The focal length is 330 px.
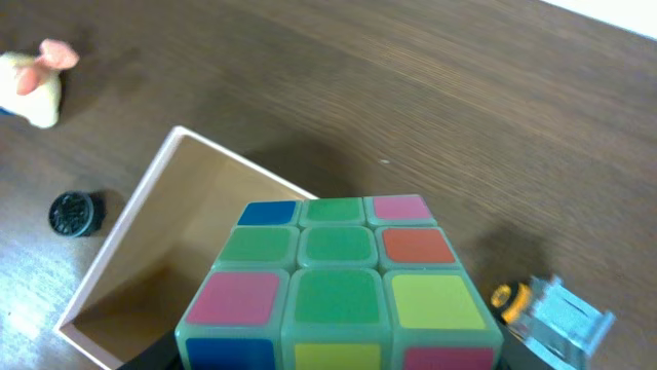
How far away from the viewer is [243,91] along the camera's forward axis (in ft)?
1.28

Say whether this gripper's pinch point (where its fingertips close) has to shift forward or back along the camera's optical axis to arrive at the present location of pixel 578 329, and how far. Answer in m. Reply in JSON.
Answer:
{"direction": "forward", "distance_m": 0.151}

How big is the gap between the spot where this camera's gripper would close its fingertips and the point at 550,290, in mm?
237

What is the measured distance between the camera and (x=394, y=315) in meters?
0.06

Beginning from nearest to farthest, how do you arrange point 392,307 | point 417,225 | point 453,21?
point 392,307 → point 417,225 → point 453,21

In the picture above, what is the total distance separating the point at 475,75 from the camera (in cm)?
36.0

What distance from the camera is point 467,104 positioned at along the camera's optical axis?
1.162ft

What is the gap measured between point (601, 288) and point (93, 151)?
0.56 metres

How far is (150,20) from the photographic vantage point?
0.43 m

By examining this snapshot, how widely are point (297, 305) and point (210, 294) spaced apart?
18mm

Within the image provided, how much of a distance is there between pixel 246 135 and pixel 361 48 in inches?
6.50

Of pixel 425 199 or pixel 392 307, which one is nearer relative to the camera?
pixel 392 307

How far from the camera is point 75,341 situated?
0.25 meters

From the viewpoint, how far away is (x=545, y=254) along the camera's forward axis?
0.32 metres

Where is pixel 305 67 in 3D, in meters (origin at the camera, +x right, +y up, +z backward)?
(-0.023, 0.135, -0.387)

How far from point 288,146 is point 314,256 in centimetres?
30.1

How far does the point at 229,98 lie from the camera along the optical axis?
1.282 feet

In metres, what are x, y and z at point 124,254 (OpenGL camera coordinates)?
(-0.172, -0.060, -0.283)

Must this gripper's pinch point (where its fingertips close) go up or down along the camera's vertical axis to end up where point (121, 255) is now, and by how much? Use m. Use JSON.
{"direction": "down", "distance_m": 0.026}

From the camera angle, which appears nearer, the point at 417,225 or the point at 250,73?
the point at 417,225

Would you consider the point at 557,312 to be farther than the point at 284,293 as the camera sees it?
Yes

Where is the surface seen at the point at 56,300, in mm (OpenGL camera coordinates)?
(-299, -130, -367)

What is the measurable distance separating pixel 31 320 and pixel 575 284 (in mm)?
566

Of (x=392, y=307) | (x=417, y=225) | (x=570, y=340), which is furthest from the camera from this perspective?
(x=570, y=340)

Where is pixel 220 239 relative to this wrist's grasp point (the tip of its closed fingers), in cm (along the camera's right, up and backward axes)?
(-11.3, -2.6, -26.3)

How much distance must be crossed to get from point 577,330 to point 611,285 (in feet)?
0.32

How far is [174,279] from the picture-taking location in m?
0.35
